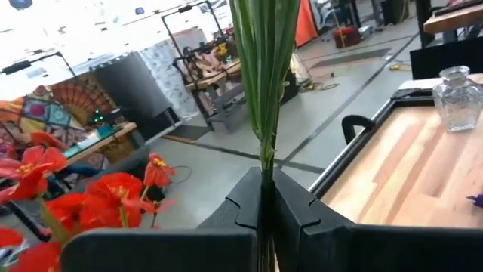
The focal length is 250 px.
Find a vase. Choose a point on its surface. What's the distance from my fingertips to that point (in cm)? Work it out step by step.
Where the fingertips would meet: pixel (265, 180), depth ~ 11.0 cm
Vase: pixel (458, 93), depth ~ 48.6 cm
Ahead = object depth - fingertip depth = 48.6 - 11.0 = 37.6 cm
Right of the fingertips ~ 42.3 cm
Down from the fingertips ~ -10.9 cm
Total distance = sqrt(ahead**2 + right**2 + down**2) = sqrt(37.6**2 + 42.3**2 + (-10.9)**2) = 57.6 cm
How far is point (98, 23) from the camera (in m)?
4.00
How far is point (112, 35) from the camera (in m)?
4.13
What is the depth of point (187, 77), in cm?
384.9
